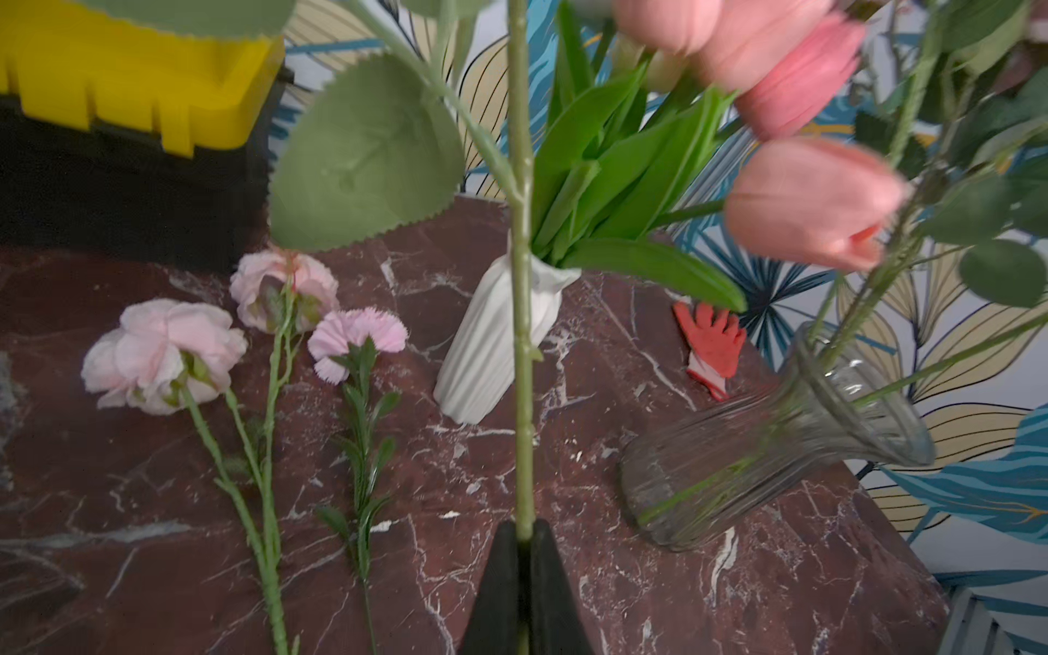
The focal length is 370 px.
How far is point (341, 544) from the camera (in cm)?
25.1
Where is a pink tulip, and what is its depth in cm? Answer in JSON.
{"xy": [816, 194], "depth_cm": 10.6}
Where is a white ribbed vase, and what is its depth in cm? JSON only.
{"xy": [475, 378], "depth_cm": 29.0}
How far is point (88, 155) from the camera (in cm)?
21.8
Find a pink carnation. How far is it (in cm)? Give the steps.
Pixel: (344, 328)
Edge pixels: (314, 358), (395, 316)
Size in the image = sqrt((395 - 314)^2 + (358 - 316)^2) = 91 px
Physical size: about 7.4 cm
Distance = focal length * physical size / size in the image = 370 * 7.4 / 91 = 30.1 cm
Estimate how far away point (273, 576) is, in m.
0.214
